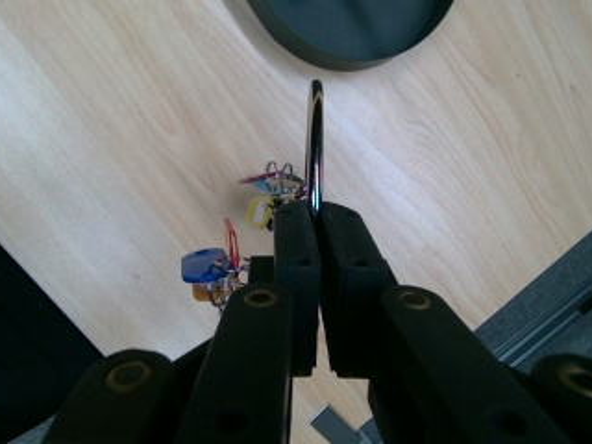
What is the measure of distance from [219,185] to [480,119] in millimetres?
215

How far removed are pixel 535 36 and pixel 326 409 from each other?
348mm

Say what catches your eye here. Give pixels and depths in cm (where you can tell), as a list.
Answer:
- pale wood-grain table (74, 119): 25.8 cm
- black oval tray (352, 28): 29.2 cm
- silvery metal ring (315, 139)

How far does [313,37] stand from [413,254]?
7.19 inches

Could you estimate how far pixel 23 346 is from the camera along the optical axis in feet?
1.034

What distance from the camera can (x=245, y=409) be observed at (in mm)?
49

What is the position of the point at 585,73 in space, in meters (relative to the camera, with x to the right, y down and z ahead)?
(0.245, -0.126, 0.347)

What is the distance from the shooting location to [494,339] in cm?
117.5

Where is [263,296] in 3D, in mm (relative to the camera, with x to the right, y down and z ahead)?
(-6, 14, 76)

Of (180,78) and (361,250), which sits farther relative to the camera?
(180,78)

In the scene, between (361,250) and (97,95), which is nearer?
(361,250)

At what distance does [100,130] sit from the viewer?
262 millimetres

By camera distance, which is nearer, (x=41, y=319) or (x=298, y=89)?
(x=298, y=89)

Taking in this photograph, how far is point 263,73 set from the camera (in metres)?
0.284

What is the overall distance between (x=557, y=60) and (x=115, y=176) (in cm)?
36.2

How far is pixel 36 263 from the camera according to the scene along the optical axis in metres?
0.262

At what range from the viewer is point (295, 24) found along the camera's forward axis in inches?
11.11

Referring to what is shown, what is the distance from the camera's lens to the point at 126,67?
26.2cm
